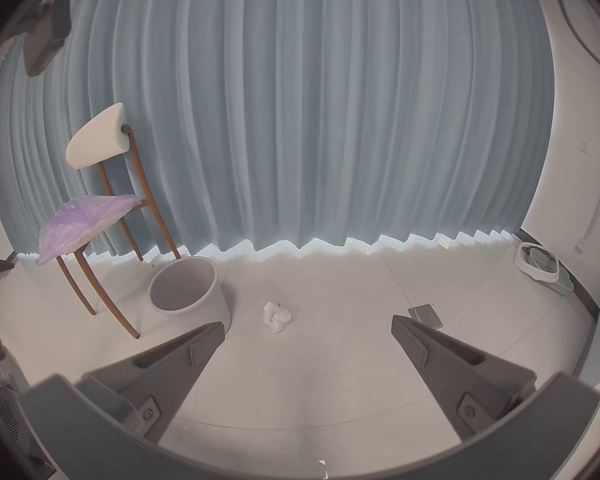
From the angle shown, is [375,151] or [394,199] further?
[394,199]

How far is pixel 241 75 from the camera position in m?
0.47

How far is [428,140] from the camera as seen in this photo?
0.64 meters

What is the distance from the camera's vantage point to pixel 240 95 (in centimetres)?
52.0

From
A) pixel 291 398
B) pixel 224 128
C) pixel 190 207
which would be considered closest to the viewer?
pixel 291 398

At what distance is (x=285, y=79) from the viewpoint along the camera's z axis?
55.2 centimetres

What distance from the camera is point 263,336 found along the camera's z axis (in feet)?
1.91

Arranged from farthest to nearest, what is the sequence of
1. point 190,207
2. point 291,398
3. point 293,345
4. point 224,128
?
point 190,207
point 224,128
point 293,345
point 291,398

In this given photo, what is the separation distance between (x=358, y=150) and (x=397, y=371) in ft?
2.67

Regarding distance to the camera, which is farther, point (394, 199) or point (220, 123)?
point (394, 199)

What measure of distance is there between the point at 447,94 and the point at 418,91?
6.11 inches

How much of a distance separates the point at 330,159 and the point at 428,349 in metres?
0.79

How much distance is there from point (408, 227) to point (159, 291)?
3.705 feet

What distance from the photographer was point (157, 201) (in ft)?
2.45

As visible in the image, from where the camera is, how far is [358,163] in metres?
0.72

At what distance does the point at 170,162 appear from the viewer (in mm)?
643

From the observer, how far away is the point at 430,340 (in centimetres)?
6.2

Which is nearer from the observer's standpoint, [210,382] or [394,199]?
[210,382]

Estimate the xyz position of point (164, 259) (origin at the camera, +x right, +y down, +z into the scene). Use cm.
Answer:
(-77.7, 11.5, 90.9)

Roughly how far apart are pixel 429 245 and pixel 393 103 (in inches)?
30.73

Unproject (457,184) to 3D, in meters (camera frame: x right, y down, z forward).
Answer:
(0.824, -0.284, 0.734)

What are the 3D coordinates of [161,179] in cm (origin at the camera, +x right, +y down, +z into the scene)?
(-62.8, -26.5, 68.2)

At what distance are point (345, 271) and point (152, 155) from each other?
100.6 cm
